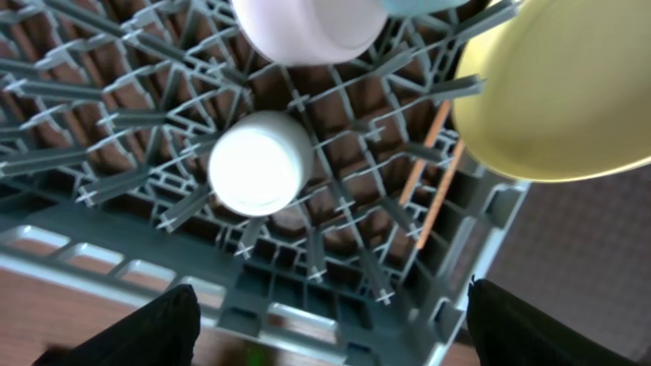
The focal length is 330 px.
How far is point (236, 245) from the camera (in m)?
0.307
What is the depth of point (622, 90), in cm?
18.1
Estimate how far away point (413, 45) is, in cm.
28.0
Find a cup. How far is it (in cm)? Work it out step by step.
Location: (258, 162)
Endpoints: (228, 131), (295, 198)
Size in the image = sqrt((295 - 228)**2 + (198 - 131)**2) = 95 px
Physical size ~ 5.6 cm
Distance = focal length * physical size / size in the image = 330 * 5.6 / 95 = 19.5 cm
